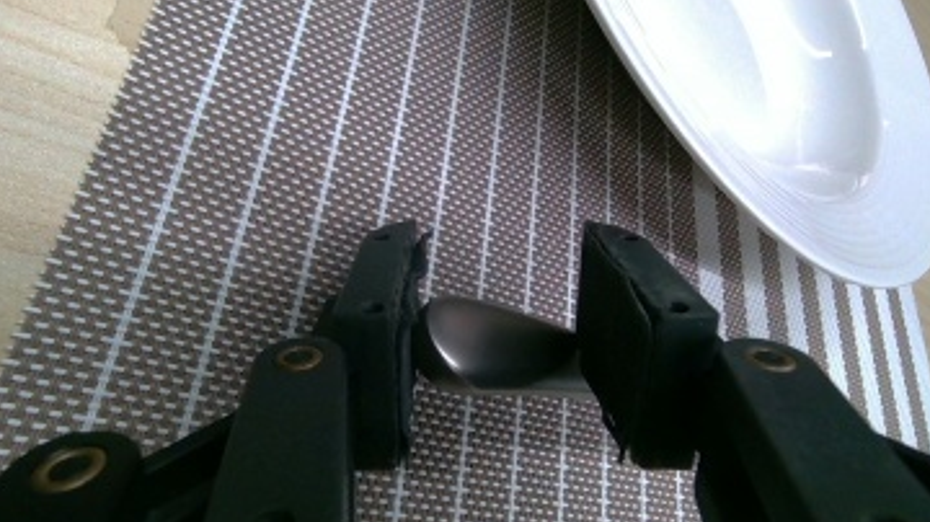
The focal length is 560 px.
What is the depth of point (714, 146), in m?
0.128
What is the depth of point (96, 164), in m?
0.090
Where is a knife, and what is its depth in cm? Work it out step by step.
Position in the image: (494, 350)
Opposite edges: (501, 390), (504, 308)
Apparent size = √((504 - 501)² + (390 - 308)²) = 82 px
Actual size ≈ 1.4 cm
Depth = focal length · actual size / apparent size = 560 · 1.4 / 82 = 9.6 cm
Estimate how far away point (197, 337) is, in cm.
9.1
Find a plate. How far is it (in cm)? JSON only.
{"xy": [799, 99], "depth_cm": 21.9}
